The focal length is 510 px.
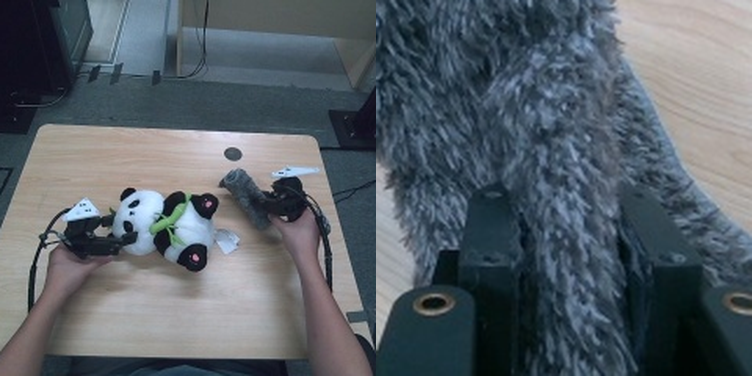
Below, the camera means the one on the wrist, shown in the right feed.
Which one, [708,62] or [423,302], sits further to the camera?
[708,62]

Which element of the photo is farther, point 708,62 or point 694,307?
point 708,62

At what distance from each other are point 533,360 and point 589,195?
0.093 ft

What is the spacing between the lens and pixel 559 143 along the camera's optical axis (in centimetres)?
8.9

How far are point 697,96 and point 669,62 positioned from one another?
0.81 inches

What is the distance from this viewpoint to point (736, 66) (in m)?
0.206

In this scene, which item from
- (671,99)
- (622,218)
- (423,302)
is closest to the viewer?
(423,302)

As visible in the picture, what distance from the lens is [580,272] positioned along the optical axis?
0.080m

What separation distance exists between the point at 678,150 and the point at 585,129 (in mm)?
104

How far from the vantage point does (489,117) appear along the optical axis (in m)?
0.098

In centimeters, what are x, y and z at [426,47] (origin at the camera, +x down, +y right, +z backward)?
(-2.9, -2.8, -10.2)

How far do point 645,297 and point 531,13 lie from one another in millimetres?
56

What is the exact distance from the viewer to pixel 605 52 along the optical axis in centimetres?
9.8

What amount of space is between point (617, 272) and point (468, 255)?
0.024 metres

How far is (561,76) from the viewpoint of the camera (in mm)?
94

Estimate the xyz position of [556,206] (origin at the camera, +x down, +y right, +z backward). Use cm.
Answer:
(0.3, -0.1, -8.4)

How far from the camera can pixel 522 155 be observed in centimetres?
9.1

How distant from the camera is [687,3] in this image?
226 mm

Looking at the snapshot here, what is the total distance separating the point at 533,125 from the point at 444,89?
0.080 ft

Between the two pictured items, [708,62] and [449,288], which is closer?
[449,288]

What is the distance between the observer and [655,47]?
0.701 ft

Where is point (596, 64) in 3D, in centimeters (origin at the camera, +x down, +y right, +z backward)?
(-2.3, 0.6, -9.6)

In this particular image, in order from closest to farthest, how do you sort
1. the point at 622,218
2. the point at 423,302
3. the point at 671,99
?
the point at 423,302
the point at 622,218
the point at 671,99
